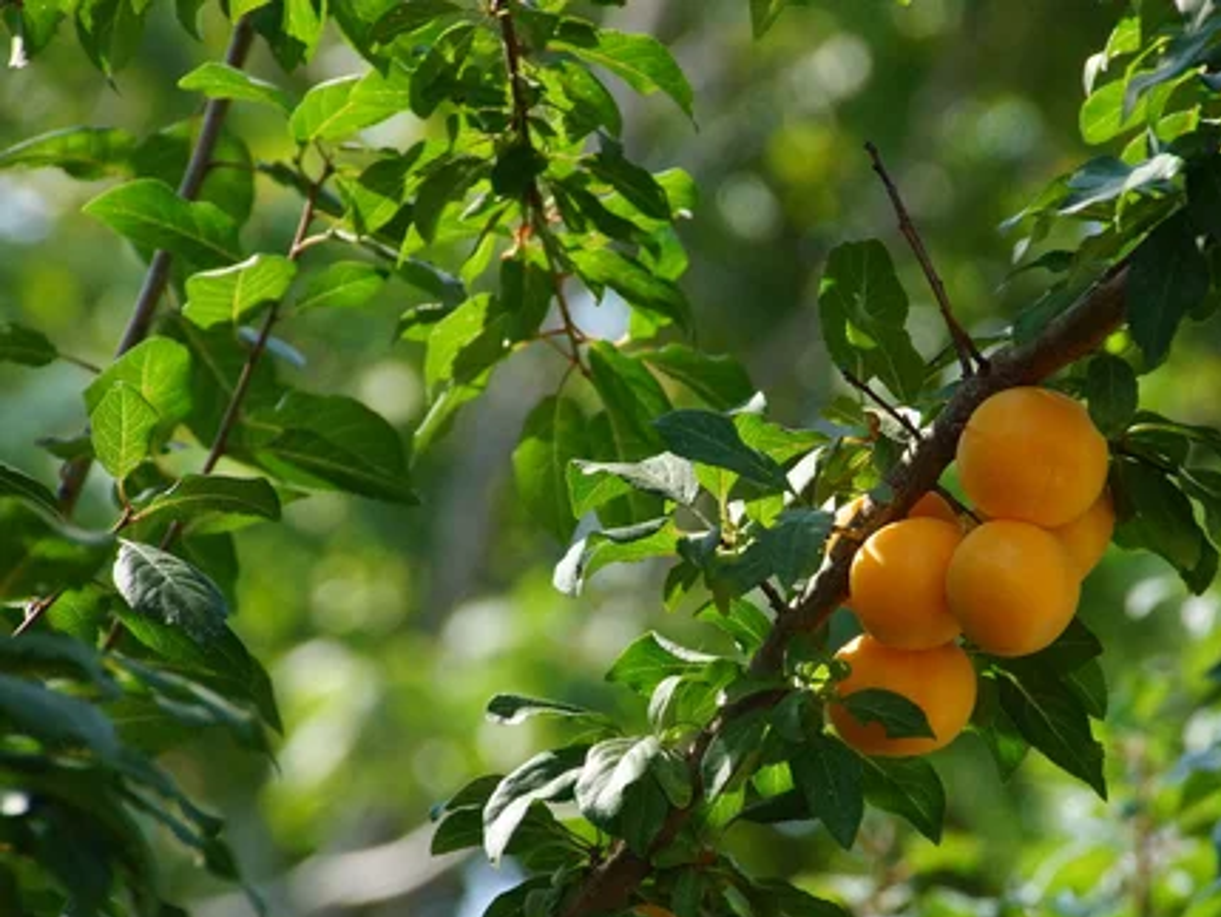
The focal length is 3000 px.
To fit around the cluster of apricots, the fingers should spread 4.9 cm.
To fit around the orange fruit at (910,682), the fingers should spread 3.0 cm.
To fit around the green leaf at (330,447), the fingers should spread 2.3 cm.
